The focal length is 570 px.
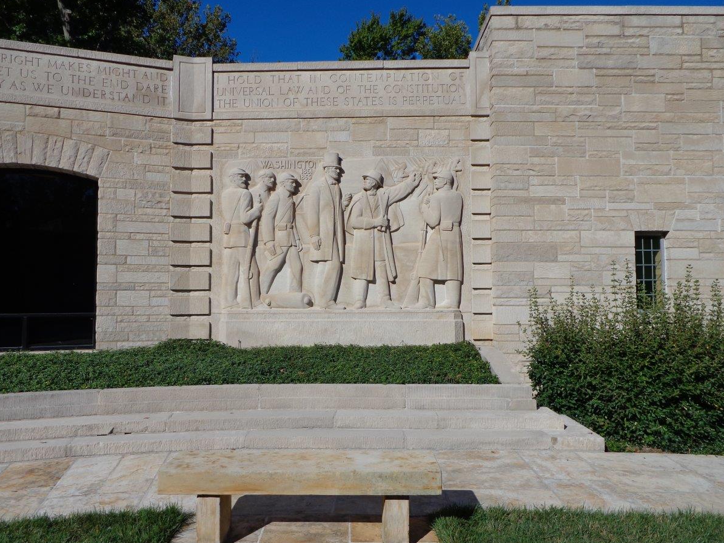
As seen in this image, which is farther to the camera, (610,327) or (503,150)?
(503,150)

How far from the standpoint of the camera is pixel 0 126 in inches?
366

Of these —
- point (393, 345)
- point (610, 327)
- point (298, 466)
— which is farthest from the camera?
point (393, 345)

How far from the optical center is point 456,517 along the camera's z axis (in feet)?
14.6

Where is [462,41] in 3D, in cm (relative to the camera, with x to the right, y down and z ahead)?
(411, -938, 2318)

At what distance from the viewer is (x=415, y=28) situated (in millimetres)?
24707

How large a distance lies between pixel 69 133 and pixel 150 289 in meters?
3.00

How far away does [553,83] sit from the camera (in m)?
9.86

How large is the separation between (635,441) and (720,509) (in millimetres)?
2039

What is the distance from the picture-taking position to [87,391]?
702cm

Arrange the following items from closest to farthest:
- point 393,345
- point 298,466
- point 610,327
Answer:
1. point 298,466
2. point 610,327
3. point 393,345

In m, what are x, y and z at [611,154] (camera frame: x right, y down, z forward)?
(4.28, -2.00, 9.78)

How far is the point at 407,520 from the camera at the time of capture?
4022mm

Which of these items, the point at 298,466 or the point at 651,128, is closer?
the point at 298,466

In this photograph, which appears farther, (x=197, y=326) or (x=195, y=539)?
(x=197, y=326)

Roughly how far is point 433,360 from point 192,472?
16.3ft

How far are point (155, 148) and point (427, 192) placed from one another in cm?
490

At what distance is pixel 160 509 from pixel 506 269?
22.3 ft

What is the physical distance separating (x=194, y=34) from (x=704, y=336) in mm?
22408

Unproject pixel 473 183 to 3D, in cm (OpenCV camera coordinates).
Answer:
(196, -155, 1003)

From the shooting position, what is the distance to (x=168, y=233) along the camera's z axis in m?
10.0

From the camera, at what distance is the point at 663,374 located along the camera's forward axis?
6837 millimetres

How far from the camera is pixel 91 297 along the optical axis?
10302 millimetres
